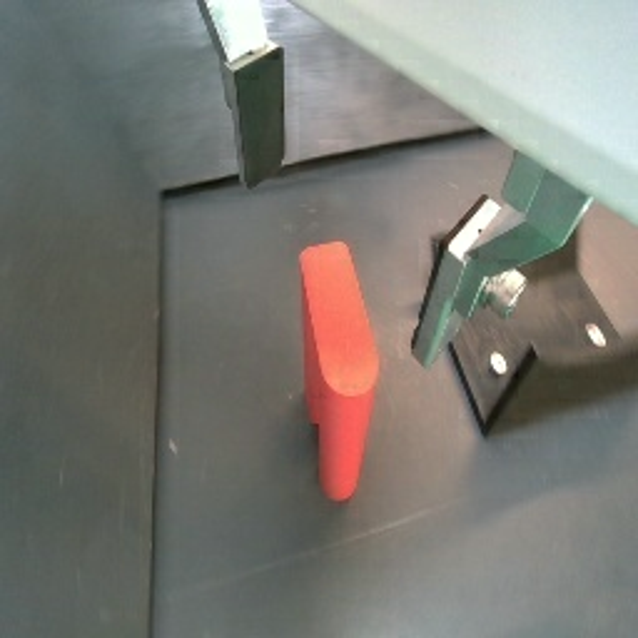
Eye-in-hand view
**Question:** Depth estimate for the spot at <280, 512>, please.
(A) 915mm
(B) 1817mm
(C) 232mm
(D) 461mm
**Answer:** C

**Question:** Depth estimate for the spot at <250, 158>, please.
(A) 155mm
(B) 645mm
(C) 316mm
(D) 1316mm
**Answer:** A

**Question:** Depth estimate for the spot at <499, 270>, please.
(A) 22mm
(B) 11mm
(C) 47mm
(D) 101mm
**Answer:** D

**Question:** Depth estimate for the spot at <447, 447>, please.
(A) 249mm
(B) 150mm
(C) 412mm
**Answer:** A

**Question:** Depth estimate for the spot at <576, 335>, please.
(A) 468mm
(B) 276mm
**Answer:** B

**Question:** Depth estimate for the spot at <487, 390>, please.
(A) 146mm
(B) 812mm
(C) 259mm
(D) 458mm
**Answer:** C

**Question:** What's the range from the camera to the spot at <76, 539>?
(A) 336mm
(B) 189mm
(C) 1060mm
(D) 597mm
**Answer:** B

**Question:** How distant is the spot at <280, 512> from the spot at <76, 539>?
(A) 195mm
(B) 106mm
**Answer:** B

